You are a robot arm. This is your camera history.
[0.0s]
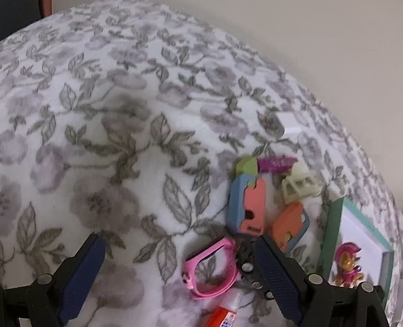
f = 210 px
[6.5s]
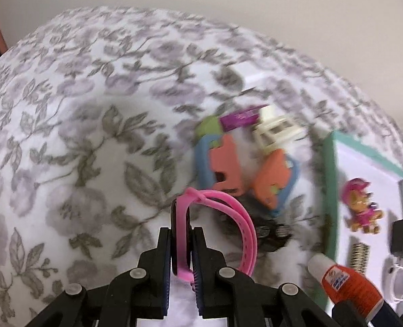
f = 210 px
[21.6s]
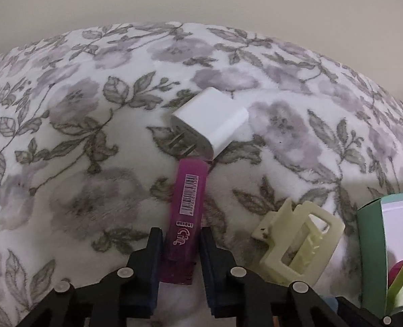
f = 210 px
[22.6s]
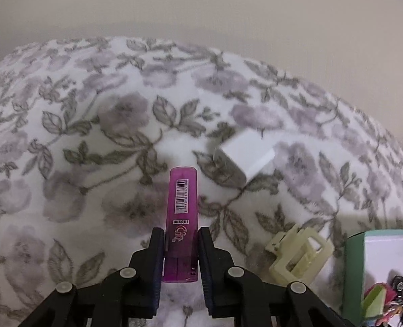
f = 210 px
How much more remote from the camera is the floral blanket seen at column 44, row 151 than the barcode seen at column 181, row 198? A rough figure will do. 52 millimeters.
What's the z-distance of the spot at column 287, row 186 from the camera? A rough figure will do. 198 millimeters.
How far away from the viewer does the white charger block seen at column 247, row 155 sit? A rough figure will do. 180 millimeters.
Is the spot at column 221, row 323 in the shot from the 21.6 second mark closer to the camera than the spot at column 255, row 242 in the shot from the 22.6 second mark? Yes.
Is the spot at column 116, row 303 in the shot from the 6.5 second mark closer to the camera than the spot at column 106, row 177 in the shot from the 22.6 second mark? Yes.
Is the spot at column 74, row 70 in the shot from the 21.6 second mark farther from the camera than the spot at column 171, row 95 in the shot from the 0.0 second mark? No.
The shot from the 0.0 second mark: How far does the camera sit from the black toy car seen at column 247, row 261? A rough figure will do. 171 millimeters.
